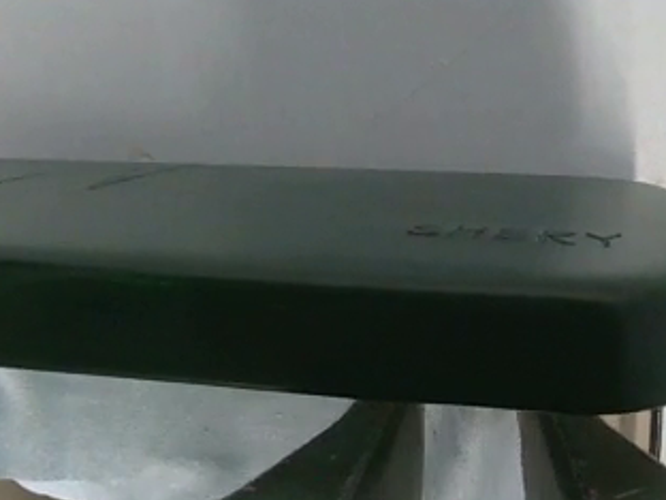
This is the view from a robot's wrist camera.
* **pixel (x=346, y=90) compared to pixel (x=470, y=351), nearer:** pixel (x=470, y=351)
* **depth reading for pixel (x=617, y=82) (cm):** 15.1
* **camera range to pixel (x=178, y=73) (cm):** 18.1
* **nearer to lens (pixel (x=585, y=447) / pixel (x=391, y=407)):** pixel (x=585, y=447)
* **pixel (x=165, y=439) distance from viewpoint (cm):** 17.7
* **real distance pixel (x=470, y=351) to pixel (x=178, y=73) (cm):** 11.7
